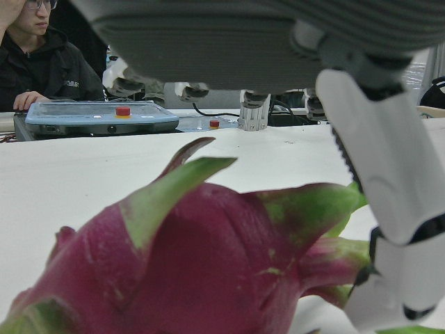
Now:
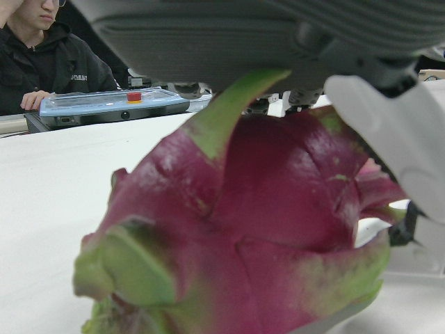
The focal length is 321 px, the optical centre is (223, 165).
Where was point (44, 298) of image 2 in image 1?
out of view
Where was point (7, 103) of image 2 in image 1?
[2, 101]
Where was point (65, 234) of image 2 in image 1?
[18, 267]
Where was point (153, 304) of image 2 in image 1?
out of view
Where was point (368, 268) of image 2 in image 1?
out of view
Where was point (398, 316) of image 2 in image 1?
out of view
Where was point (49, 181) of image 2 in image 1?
[16, 201]
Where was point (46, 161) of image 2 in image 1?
[19, 177]
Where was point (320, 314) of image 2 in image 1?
out of view
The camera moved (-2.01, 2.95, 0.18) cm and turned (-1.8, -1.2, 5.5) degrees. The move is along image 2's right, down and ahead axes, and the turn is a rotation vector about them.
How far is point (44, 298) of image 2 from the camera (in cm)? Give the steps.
In image 1: out of view, so can't triangulate
Estimated depth: about 17.6 cm
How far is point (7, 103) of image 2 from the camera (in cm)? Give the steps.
In image 1: (2, 101)
Lens distortion: small
Corrected for the turn = (2, 101) rotated by (1.8, 1.2, -5.5) degrees = (5, 112)
Parallax in y = 112 - 103 = 9 px, too small to triangulate
Estimated depth: about 110.4 cm
